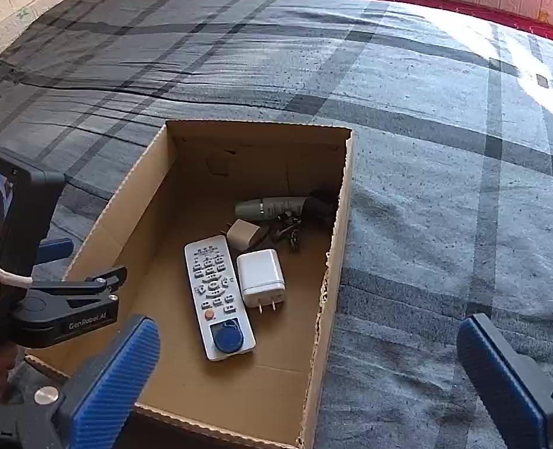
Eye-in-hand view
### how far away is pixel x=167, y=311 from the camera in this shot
Looks like 36.1 cm.

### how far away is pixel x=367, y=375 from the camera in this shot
Looks like 29.9 cm.

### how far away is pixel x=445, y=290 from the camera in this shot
Looks like 33.8 cm.

